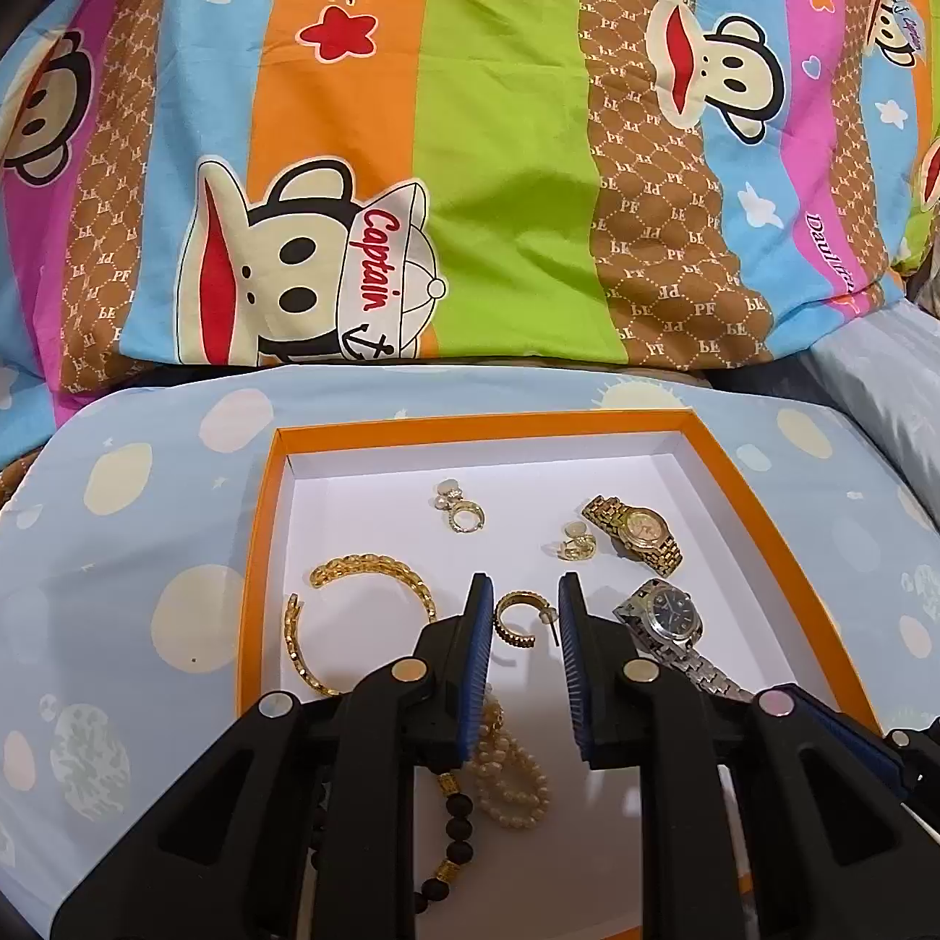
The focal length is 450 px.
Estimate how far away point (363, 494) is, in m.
0.189
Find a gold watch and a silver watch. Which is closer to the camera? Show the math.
Gold watch: pixel (641, 530), depth ≈ 18.7 cm
Silver watch: pixel (661, 618), depth ≈ 15.3 cm
Compare the depths: 15.3 < 18.7
Closer: silver watch
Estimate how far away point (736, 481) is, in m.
0.196
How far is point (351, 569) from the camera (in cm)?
16.3
